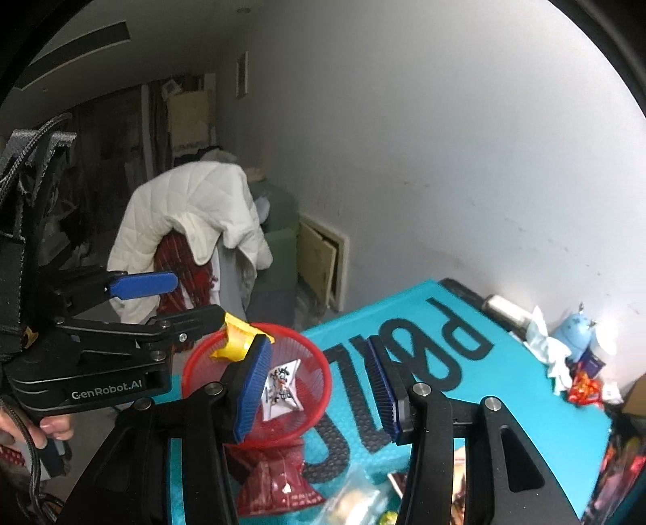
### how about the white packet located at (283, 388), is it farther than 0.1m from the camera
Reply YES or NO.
YES

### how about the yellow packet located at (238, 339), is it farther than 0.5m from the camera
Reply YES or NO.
NO

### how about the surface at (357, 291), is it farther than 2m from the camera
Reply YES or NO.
NO

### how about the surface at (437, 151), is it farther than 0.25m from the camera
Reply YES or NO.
YES

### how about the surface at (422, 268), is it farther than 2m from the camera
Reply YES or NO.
NO

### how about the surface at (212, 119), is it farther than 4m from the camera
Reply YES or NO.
NO

